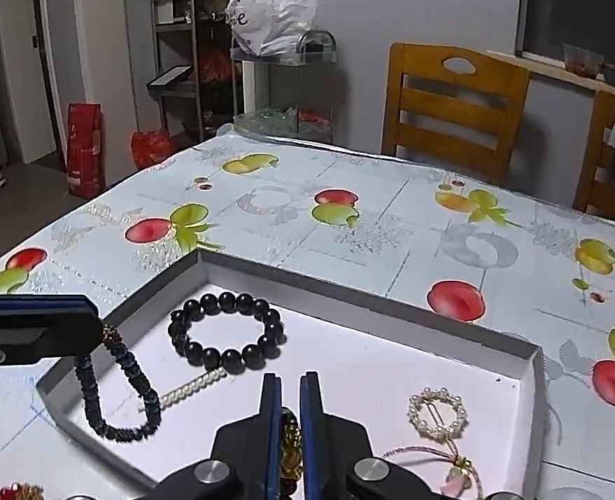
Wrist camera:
Which of the two, the surface at (150, 5) or the surface at (445, 189), is further from the camera?
=> surface at (150, 5)
Please report the distance between the lens and the surface at (48, 128). In metres, please. Leave out the unit.
=> 2.93
Which sits closer to the camera, the surface at (8, 19) or the surface at (422, 61), in this frame?
=> surface at (422, 61)
Which is nearer in depth, the surface at (93, 128) or the surface at (489, 5)?
=> surface at (489, 5)
